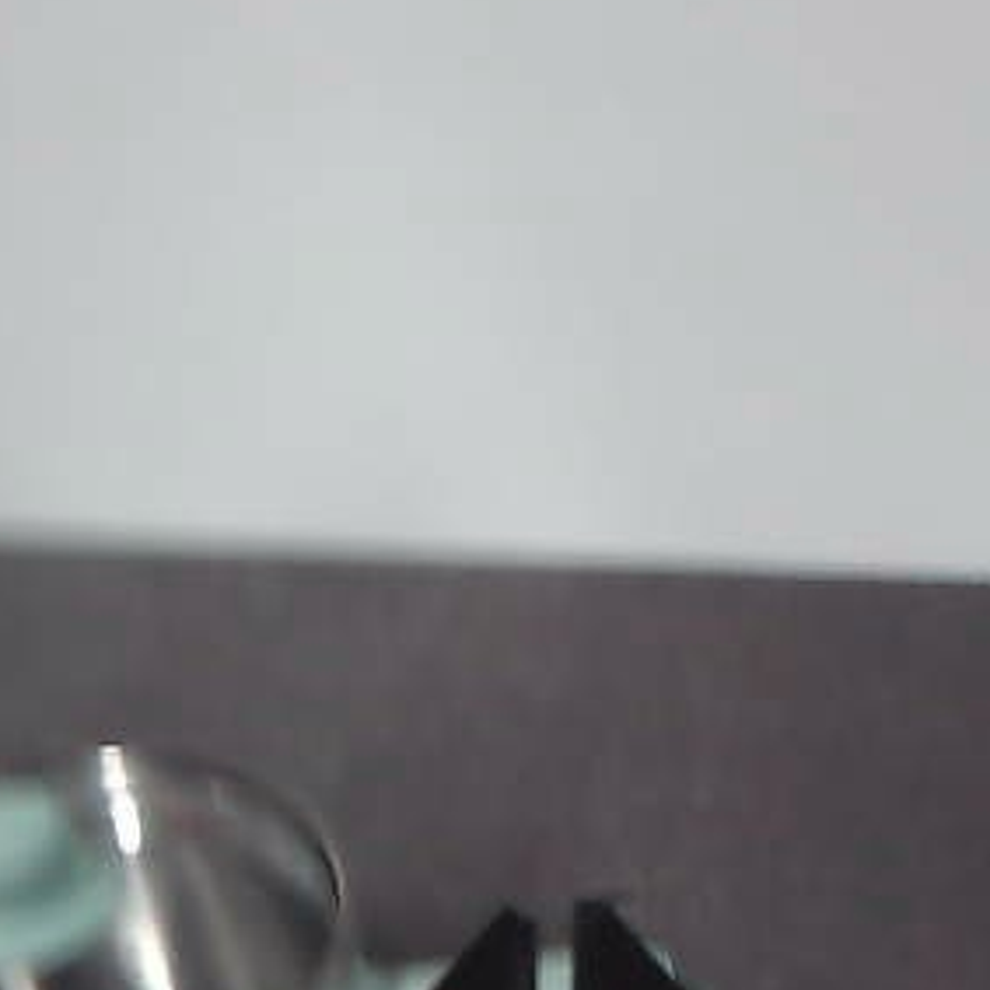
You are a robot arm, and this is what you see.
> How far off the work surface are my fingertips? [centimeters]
The tips are 32.9 cm up.
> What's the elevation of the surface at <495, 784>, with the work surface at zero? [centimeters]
Its height is 0.0 cm.
